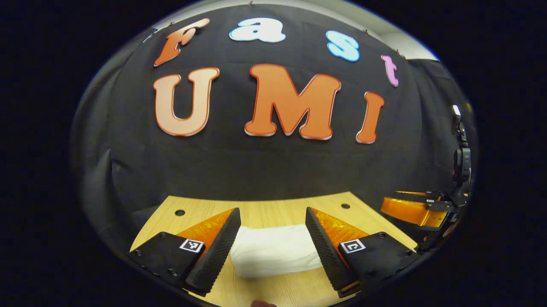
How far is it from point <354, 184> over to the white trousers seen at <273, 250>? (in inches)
23.4 inches
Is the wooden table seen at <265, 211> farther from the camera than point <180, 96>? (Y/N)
Y
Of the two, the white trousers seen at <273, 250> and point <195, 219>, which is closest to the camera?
the white trousers seen at <273, 250>
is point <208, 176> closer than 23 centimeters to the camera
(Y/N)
N
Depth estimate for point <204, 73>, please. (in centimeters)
36.9 centimeters
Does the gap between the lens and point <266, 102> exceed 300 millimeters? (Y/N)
Y
